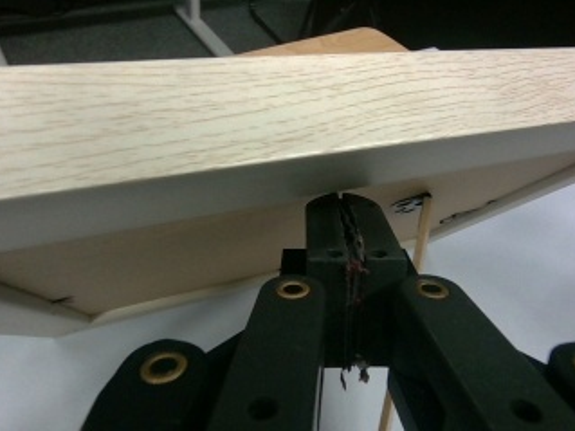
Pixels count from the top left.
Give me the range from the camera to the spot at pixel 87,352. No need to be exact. approximately 22 centimetres
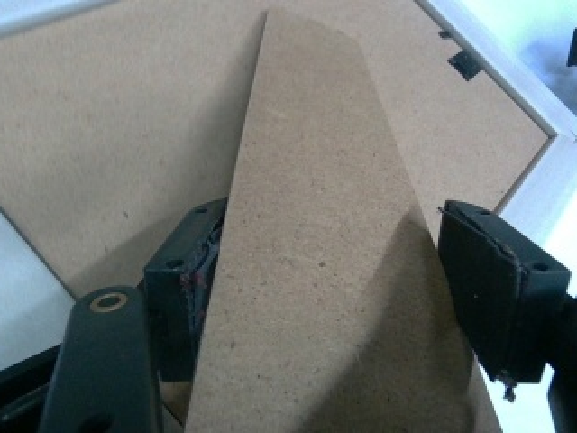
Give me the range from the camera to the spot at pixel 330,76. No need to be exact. approximately 15 centimetres
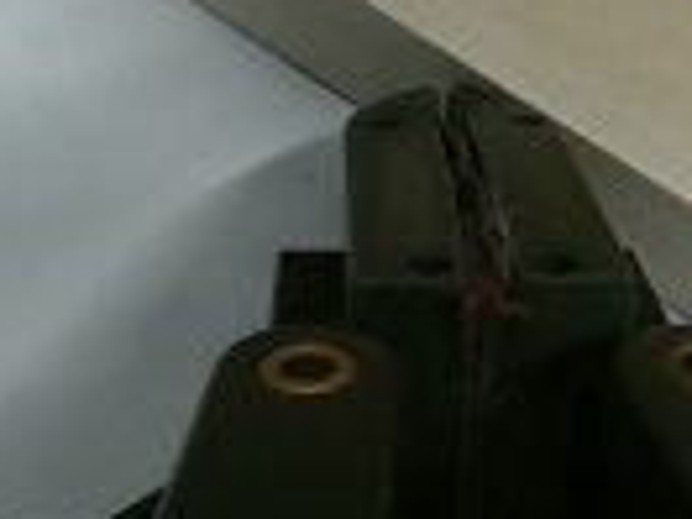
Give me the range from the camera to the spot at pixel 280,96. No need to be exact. approximately 12 centimetres
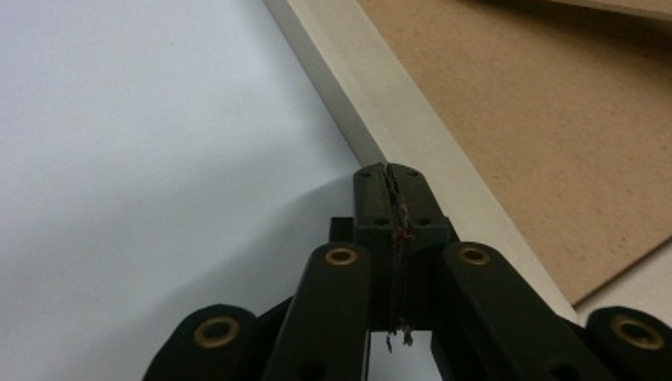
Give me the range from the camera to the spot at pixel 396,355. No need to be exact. approximately 9 centimetres
